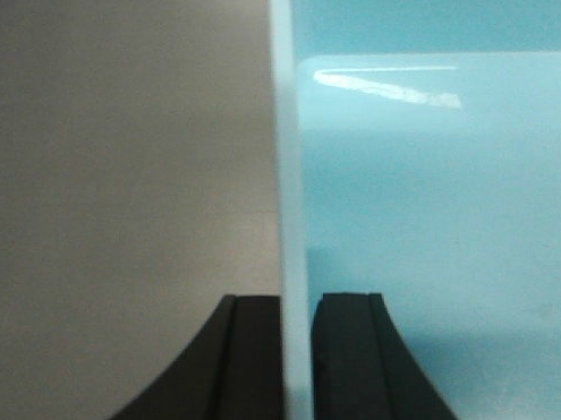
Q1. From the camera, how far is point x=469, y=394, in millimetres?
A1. roughly 191 millimetres

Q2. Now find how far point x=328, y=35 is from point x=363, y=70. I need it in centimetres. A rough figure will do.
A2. roughly 2 centimetres

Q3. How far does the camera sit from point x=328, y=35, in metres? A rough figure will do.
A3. roughly 0.20 metres

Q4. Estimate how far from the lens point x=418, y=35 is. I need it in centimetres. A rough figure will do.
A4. roughly 20 centimetres

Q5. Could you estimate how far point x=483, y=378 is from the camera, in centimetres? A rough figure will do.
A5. roughly 19 centimetres

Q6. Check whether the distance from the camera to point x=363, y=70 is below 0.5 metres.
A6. yep

